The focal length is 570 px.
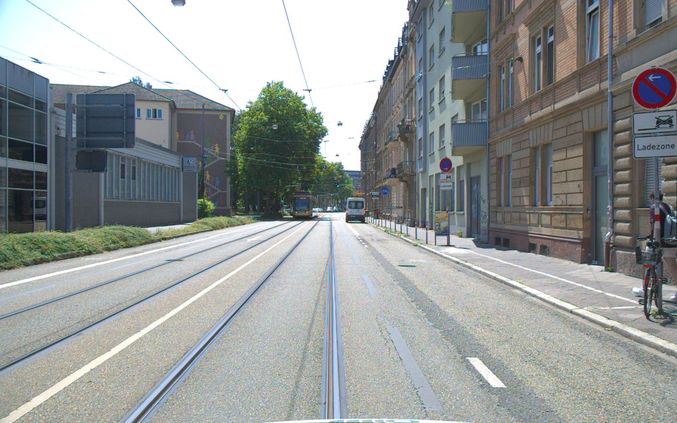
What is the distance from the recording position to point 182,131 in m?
76.3

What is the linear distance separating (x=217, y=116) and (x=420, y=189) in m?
42.7

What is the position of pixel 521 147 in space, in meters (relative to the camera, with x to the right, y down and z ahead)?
(6.28, -2.05, 20.17)

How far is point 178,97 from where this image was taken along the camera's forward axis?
7986 centimetres

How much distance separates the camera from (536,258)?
55.5ft

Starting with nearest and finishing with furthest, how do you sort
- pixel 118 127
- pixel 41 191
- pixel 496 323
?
pixel 496 323 < pixel 41 191 < pixel 118 127

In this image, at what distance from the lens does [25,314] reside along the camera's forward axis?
798 centimetres

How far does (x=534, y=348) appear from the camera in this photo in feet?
20.8

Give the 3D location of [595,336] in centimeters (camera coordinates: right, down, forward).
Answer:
(313, 153, 708)

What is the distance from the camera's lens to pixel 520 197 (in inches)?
798

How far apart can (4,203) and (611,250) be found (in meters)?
22.5

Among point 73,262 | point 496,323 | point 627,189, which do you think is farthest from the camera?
point 73,262

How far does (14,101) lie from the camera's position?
26.0m

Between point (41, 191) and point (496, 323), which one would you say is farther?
point (41, 191)

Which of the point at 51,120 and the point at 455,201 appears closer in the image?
the point at 51,120

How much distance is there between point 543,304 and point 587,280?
2.85 meters

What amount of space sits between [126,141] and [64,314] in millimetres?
22106

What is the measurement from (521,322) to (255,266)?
8255 mm

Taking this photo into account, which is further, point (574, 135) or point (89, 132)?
point (89, 132)

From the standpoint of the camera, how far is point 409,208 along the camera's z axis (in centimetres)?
4932

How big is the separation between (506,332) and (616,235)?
7557 mm

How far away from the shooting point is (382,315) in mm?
8210

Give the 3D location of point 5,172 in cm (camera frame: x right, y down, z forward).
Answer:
(-1379, -138, 2321)
